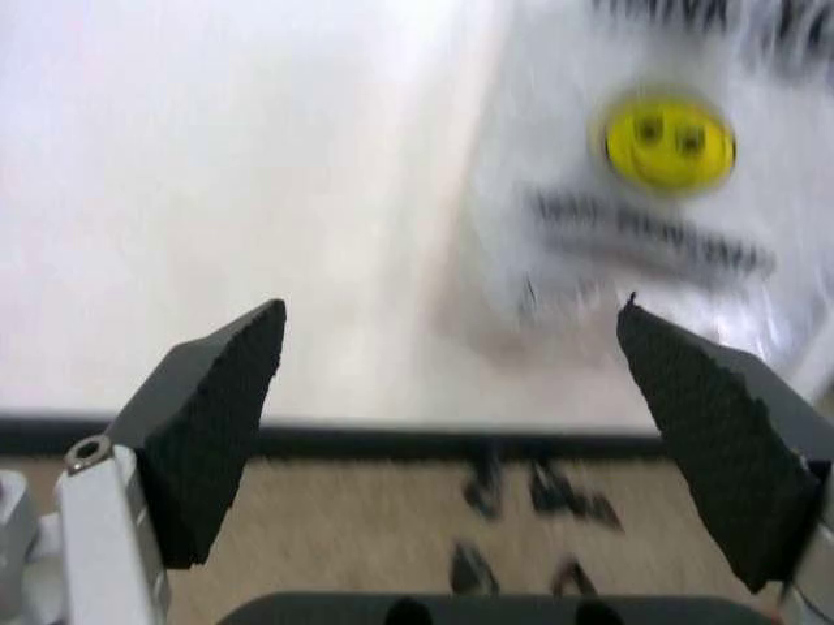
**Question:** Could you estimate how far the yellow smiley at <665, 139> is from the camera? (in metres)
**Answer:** roughly 0.360 metres

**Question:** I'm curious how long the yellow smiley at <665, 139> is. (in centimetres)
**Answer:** roughly 10.5 centimetres

